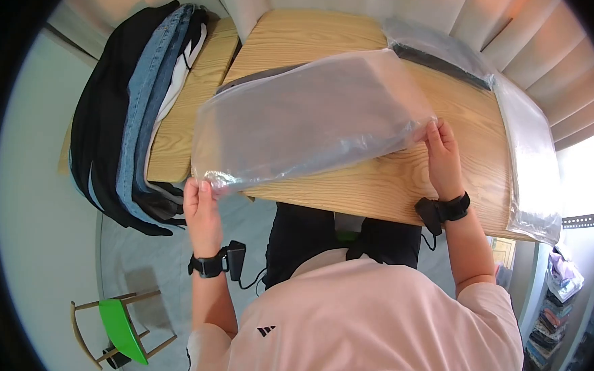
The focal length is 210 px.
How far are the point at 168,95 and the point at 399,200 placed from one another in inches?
23.26

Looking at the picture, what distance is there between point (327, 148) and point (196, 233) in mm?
234

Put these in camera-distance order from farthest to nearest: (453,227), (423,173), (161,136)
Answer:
(161,136) > (423,173) > (453,227)

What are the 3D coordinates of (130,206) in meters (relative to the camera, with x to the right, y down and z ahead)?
(-0.418, 0.045, 0.395)

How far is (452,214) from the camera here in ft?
0.867

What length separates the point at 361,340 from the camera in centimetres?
14.7

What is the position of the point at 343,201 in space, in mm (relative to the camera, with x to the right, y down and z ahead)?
(80, 27, 353)

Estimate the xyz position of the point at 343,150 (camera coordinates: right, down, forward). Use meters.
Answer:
(0.066, -0.050, 0.287)

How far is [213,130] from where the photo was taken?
1.038ft

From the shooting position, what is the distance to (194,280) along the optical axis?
29.7cm

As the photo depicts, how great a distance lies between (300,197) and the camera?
362 mm

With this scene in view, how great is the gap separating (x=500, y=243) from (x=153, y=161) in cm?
171.5

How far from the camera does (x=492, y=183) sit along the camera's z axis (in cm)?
32.3

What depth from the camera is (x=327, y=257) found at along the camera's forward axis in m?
0.440

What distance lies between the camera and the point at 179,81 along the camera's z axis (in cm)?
44.1

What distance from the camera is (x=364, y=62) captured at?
31.1 cm

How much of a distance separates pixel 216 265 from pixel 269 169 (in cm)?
18.2

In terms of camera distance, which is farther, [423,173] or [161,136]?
[161,136]

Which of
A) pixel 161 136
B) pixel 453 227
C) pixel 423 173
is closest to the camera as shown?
pixel 453 227

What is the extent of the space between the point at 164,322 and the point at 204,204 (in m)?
1.428

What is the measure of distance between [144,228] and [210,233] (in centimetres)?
57.2
